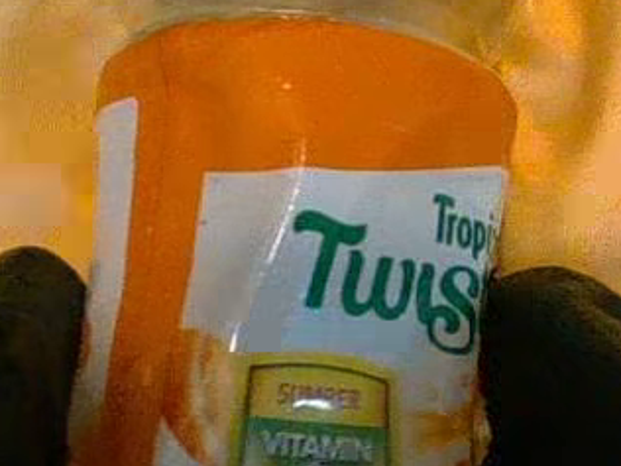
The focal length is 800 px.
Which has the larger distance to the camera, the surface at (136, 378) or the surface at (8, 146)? The surface at (8, 146), I'd say.
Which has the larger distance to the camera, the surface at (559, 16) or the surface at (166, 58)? The surface at (559, 16), I'd say.
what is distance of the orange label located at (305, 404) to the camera The camera is 3.0 inches from the orange label located at (305, 404).
